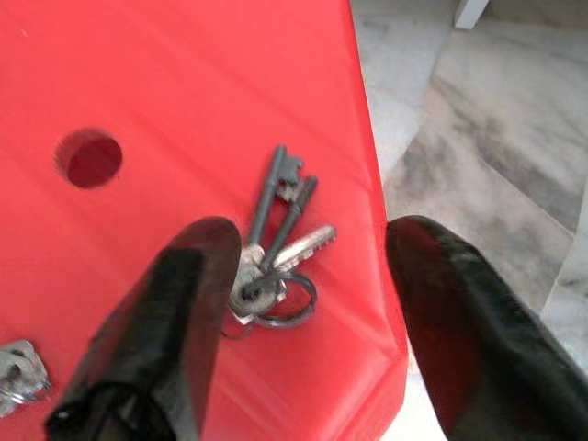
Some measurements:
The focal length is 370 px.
Measured from the camera, the keys seen at (276, 247) is 0.15 m away.
The z-distance from the camera to the spot at (326, 178) is 0.17 m.
The camera is separated from the spot at (535, 187) by 0.65 m.
The spot at (424, 40) sits 0.77 m from the camera.
Taking depth into account, the spot at (275, 209) and the keys seen at (276, 247) are 0.02 m apart.
The distance separating the spot at (535, 187) and the spot at (424, 40) is roughly 0.37 m.
